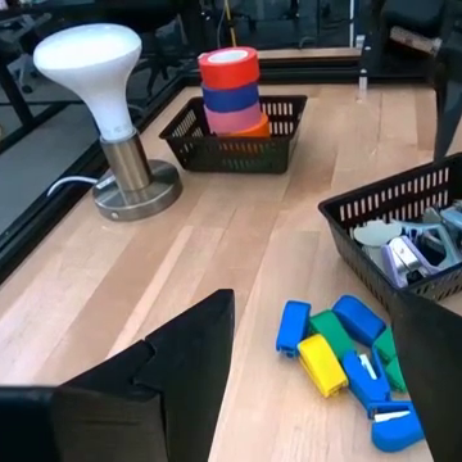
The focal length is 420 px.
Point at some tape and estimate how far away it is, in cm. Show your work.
Location: (227, 64)
Edge pixels: (200, 73), (257, 63)
Span in the image = √((257 - 200)² + (73 - 63)²) = 58 px
Actual span ≈ 6.0 cm
Depth = focal length · actual span / span in the image = 420 · 6.0 / 58 = 43.4 cm
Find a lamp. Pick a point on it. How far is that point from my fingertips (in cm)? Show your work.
Where the fingertips would meet: pixel (311, 308), depth ≈ 11.0 cm
Lamp: pixel (85, 57), depth ≈ 35.4 cm
Forward = object depth - fingertip depth = 35.4 - 11.0 = 24.4 cm
Right of the fingertips ≈ -17.1 cm
Down from the fingertips ≈ -17.2 cm
Straight-line distance = √(forward² + right² + down²) = √(24.4² + (-17.1)² + (-17.2)²) = 34.4 cm
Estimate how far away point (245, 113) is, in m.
0.452
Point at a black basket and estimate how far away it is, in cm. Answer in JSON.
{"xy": [393, 199], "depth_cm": 36.7}
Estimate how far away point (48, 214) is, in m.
0.453
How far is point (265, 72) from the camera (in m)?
0.705
